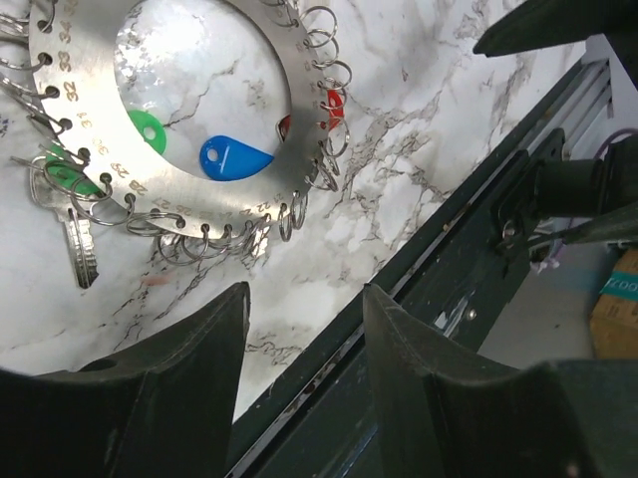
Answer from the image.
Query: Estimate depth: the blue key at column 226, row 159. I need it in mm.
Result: 193 mm
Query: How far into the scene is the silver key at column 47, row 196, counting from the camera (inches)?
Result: 5.8 in
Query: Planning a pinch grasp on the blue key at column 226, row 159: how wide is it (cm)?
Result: 2.1 cm
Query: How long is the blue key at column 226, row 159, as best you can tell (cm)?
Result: 3.0 cm
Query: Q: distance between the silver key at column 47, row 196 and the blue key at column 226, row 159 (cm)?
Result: 7.7 cm
